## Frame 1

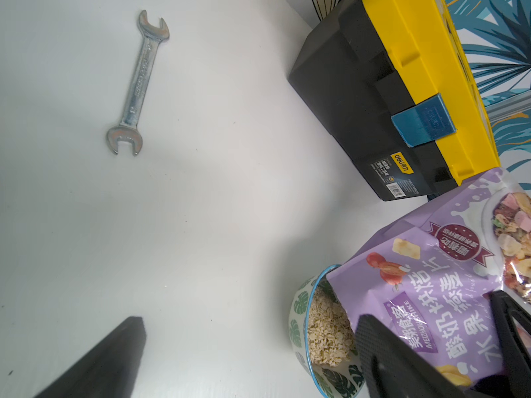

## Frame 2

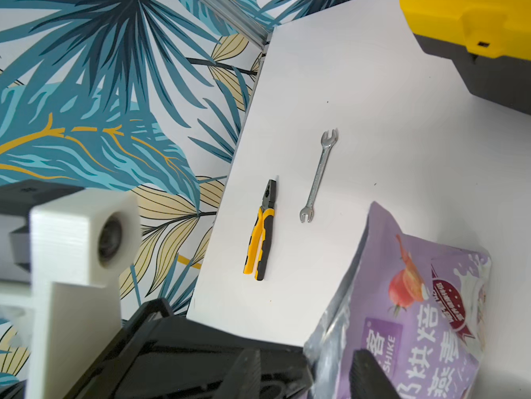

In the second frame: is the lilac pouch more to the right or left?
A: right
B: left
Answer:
A
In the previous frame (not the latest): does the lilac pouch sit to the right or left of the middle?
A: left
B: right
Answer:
B
